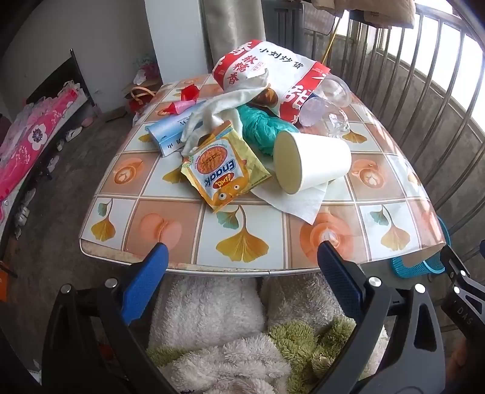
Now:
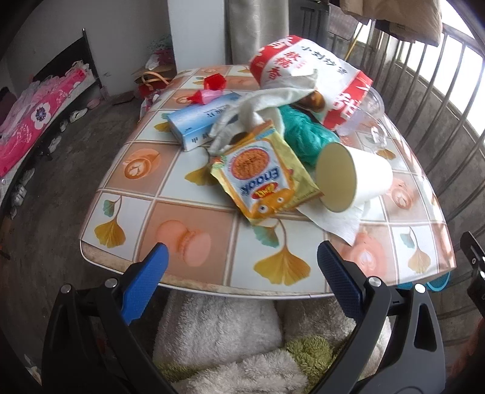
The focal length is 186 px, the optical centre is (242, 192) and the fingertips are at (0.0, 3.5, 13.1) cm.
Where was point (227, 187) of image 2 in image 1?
[194, 181]
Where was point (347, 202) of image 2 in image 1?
[297, 184]
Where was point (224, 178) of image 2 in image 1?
[191, 174]
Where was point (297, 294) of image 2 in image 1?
[256, 270]
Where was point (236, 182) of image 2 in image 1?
[201, 176]
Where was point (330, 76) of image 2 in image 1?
[285, 72]
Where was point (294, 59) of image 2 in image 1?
[250, 62]
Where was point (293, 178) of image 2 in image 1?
[246, 167]
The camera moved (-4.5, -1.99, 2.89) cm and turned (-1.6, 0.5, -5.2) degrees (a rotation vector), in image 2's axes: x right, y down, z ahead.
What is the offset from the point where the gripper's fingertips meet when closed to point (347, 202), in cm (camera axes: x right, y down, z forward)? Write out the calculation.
In image 1: (297, 184)
Lens distortion: too large to triangulate
Estimated depth ≈ 16.2 cm
Right of the camera ≈ 10.3 cm
Down from the camera ≈ 1.0 cm
Offset = (right, down, depth) - fingertips = (10.3, 1.0, 16.2) - (0.0, 3.5, 13.1) = (10.3, -2.5, 3.1) cm
Between the fingers? no
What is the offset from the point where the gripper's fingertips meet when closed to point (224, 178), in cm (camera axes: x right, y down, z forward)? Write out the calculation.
In image 1: (191, 174)
Lens distortion: small
Without the rotation = (191, 174) rotated by (1.6, -0.5, 5.2) degrees = (191, 164)
Shift in x = 191 - 224 = -33 px
Pixels from centre = 191 - 242 = -51 px
Depth = (focal length × move right - pixels from centre × move ahead) / shift = (186 × (-4.5) - (-51) × 2.89) / (-33) = (-837 - (-147.39)) / (-33) = -689.61 / (-33) = 20.9 cm
Right of the camera = (x - centre x) × depth / focal length = (224 - 242) × 20.9 / 186 = -2.0 cm
Down from the camera = (y - centre y) × depth / focal length = (178 - 192) × 20.9 / 186 = -1.6 cm
Offset = (right, down, depth) - fingertips = (-2.0, -1.6, 20.9) - (0.0, 3.5, 13.1) = (-2.0, -5.1, 7.8) cm
Between the fingers? no
